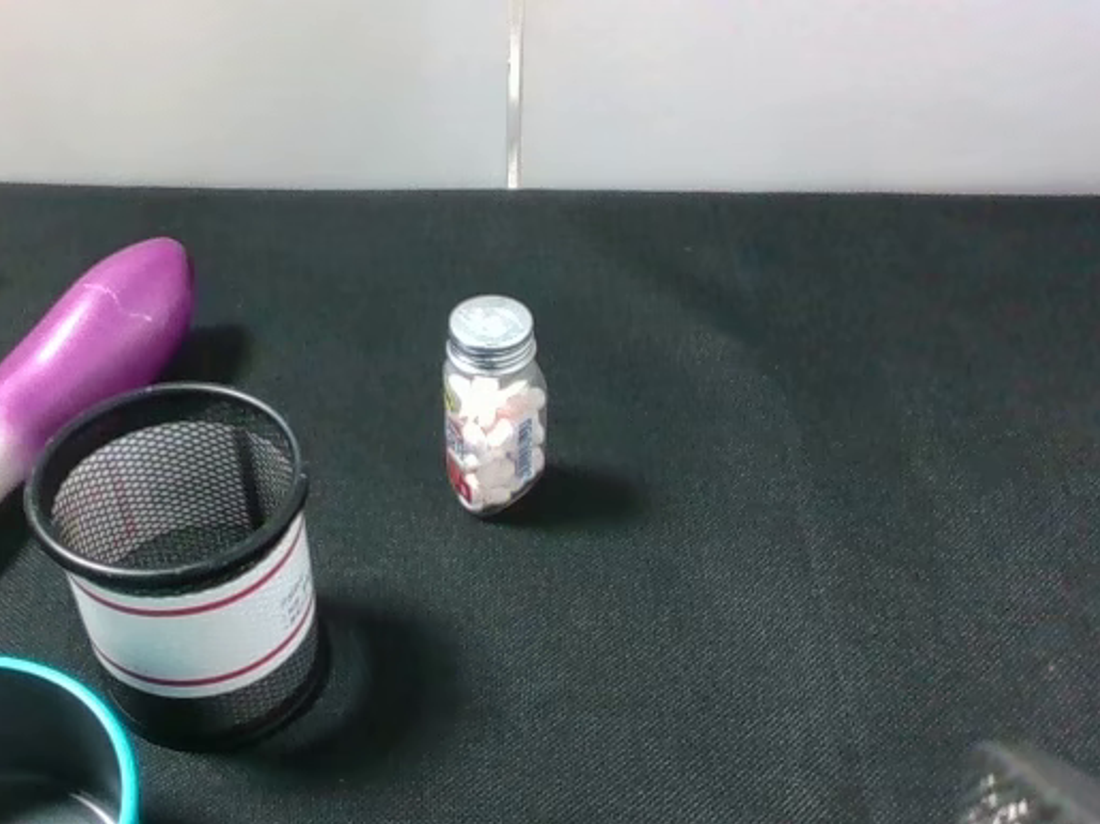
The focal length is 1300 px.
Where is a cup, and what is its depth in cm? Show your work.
Position in the image: (167, 500)
Opposite edges: (123, 396), (277, 725)
Size in pixels = √((277 − 123)² + (725 − 396)²) = 363 px
Physical size ≈ 11.5 cm
Depth = focal length × physical size ÷ size in pixels = 1300 × 11.5 ÷ 363 = 41.2 cm
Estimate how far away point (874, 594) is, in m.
0.463
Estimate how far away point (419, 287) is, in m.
0.606
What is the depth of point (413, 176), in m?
0.669
